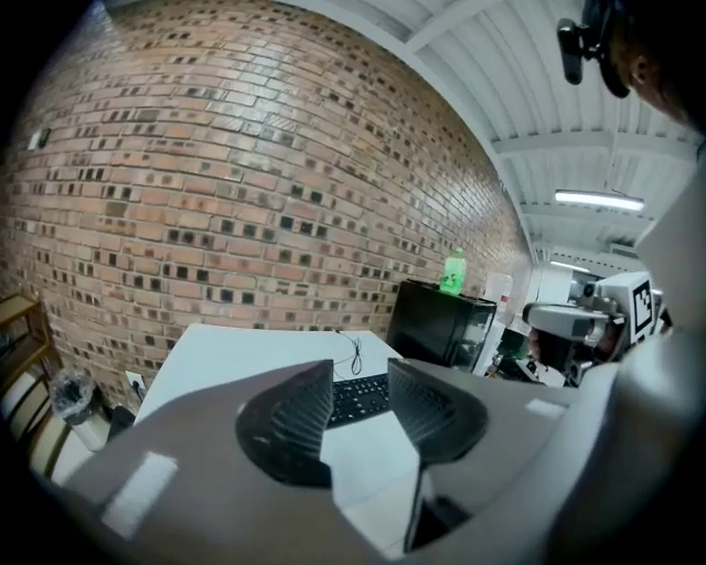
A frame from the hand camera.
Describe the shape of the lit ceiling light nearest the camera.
long, thin and straight
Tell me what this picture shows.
A wide-angle view past two dark gripper fingers shows a white table with a black keyboard and cable on it, in front of a brick wall, with a green bottle on a black box-like object to the right.
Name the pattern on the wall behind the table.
rows of bricks with scattered dark ones
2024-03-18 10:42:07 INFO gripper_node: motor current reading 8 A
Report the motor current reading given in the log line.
The motor current reading is 8 A.
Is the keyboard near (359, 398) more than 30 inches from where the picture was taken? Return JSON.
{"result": false}
